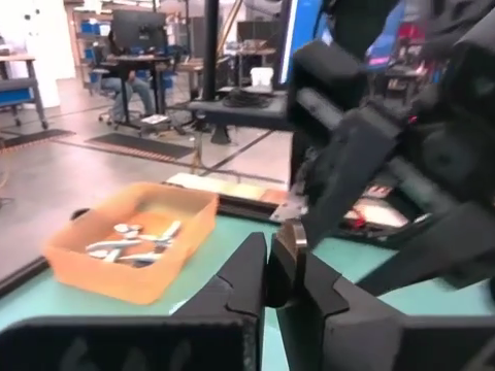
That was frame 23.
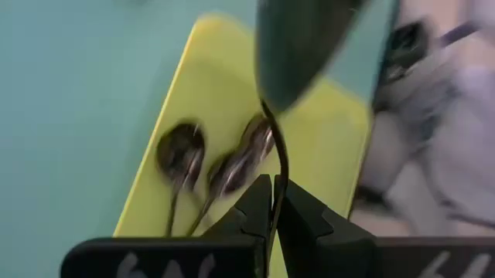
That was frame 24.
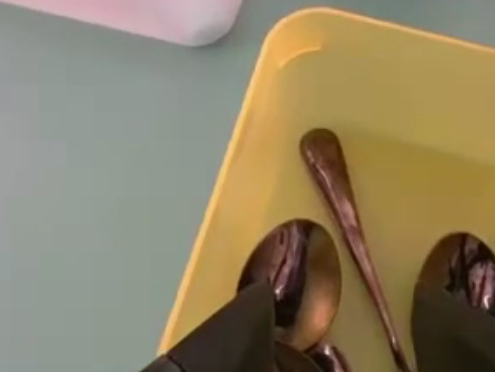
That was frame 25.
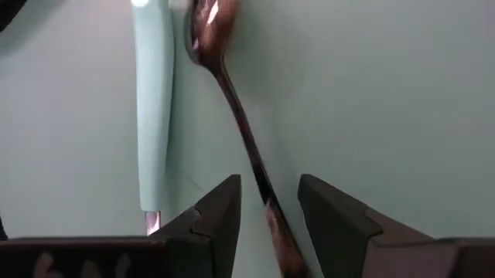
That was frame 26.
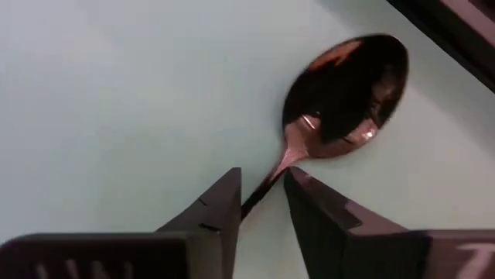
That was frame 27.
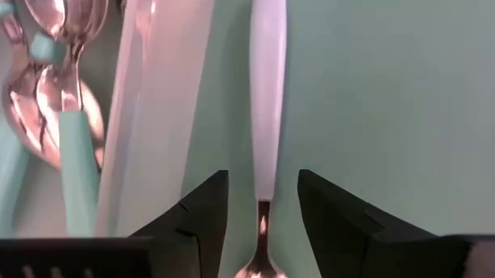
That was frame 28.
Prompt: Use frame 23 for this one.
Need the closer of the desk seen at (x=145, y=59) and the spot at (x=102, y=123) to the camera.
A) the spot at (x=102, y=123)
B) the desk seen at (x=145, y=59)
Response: B)

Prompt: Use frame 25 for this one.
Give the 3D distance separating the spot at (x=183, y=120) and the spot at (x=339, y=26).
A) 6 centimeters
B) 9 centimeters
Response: B)

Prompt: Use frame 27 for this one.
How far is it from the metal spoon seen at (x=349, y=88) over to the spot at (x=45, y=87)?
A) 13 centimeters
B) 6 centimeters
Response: A)

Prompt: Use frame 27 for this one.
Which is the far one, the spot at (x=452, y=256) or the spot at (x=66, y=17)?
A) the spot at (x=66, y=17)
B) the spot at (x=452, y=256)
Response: A)

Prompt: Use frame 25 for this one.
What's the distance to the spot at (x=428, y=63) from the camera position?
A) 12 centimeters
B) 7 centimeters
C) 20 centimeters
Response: C)

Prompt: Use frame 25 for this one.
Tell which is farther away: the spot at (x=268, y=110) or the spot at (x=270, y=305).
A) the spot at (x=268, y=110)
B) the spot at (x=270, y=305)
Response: A)

